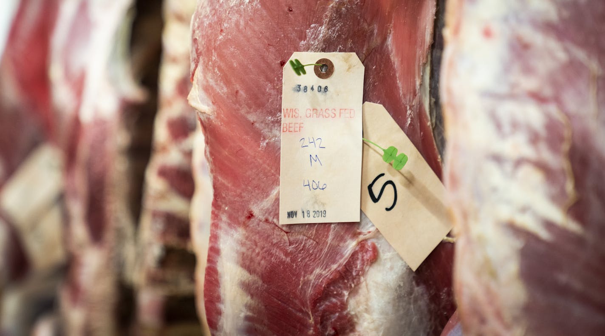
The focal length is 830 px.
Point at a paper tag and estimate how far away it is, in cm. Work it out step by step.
Position in the image: (322, 140)
Edge pixels: (316, 222), (326, 52)
Apparent span = √((326 - 316)² + (222 - 52)²) = 170 px
Physical span ≈ 12.0 cm
Depth = focal length × physical span / apparent span = 830 × 12.0 / 170 = 58.6 cm
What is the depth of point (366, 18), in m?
0.599
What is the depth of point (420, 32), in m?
0.608
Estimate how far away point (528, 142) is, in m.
0.523
